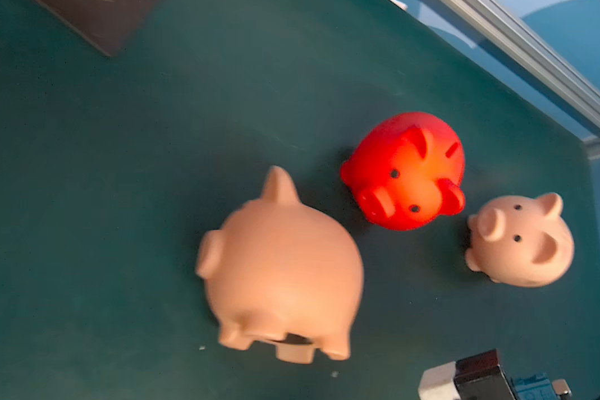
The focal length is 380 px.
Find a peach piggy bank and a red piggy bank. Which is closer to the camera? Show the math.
Peach piggy bank: pixel (281, 260), depth ≈ 24.1 cm
Red piggy bank: pixel (401, 174), depth ≈ 33.4 cm
Comparison: 24.1 < 33.4
Closer: peach piggy bank
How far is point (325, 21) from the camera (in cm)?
43.5
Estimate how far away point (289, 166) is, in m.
0.365
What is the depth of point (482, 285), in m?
0.488
